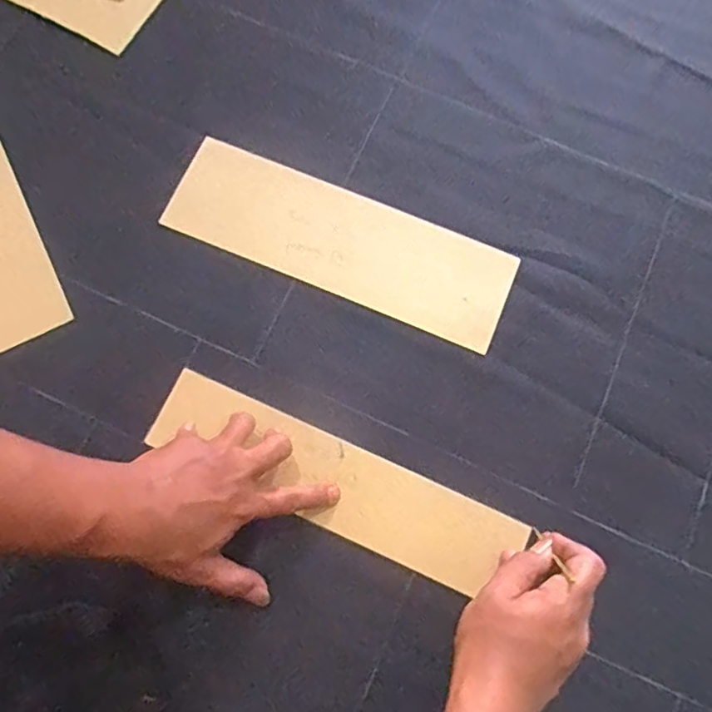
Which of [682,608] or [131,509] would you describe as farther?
[682,608]

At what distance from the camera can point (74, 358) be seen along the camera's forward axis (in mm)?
508

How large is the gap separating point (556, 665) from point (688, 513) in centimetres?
20.3

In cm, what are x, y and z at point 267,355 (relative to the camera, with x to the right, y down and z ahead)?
(-7.8, 0.0, 52.0)

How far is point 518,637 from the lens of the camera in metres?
0.37

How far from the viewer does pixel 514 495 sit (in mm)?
493

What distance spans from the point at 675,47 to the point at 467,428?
45.7cm

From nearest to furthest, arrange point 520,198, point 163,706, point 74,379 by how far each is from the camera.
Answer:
1. point 163,706
2. point 74,379
3. point 520,198

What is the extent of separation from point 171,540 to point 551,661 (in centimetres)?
24.9

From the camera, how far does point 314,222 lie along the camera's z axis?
54.0 cm

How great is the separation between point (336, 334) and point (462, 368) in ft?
0.38

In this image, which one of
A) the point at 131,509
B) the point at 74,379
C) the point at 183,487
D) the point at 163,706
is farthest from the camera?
the point at 74,379

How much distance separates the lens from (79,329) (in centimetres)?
51.4

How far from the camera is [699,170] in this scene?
0.56m

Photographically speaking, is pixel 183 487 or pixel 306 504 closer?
pixel 183 487

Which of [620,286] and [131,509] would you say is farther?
[620,286]

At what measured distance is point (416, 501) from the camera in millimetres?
488

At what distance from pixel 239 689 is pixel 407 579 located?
153 millimetres

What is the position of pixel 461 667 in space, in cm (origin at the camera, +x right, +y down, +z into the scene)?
(6.6, 19.5, 37.1)

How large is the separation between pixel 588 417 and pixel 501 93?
32.2cm

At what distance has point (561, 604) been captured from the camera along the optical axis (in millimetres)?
374

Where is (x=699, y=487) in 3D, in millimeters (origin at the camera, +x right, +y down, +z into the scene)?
(286, 110, 493)

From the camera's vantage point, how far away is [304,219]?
0.54 meters
